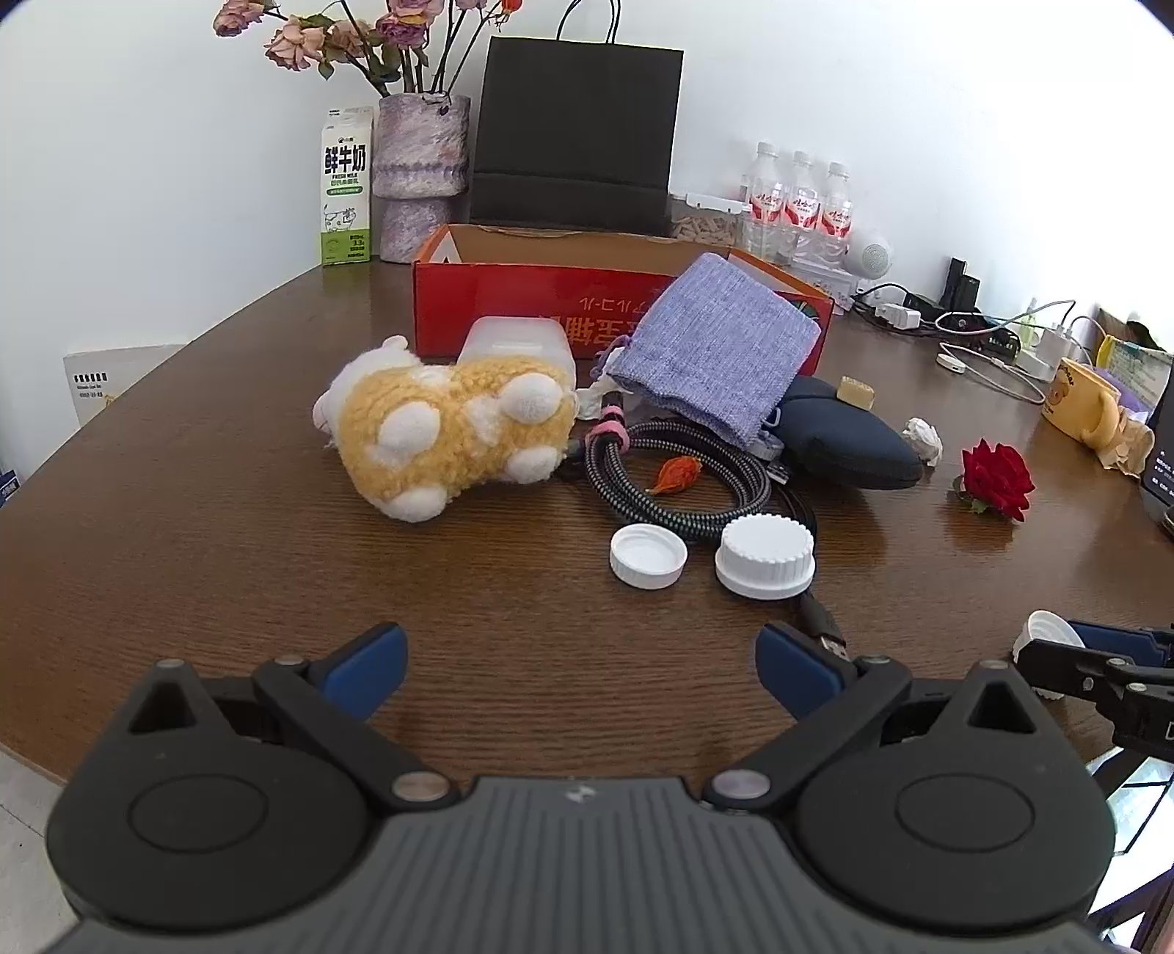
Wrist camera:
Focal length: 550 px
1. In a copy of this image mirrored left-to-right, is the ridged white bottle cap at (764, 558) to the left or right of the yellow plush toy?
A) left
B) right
A
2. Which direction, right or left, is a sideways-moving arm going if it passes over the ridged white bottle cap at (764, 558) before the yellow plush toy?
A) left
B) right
A
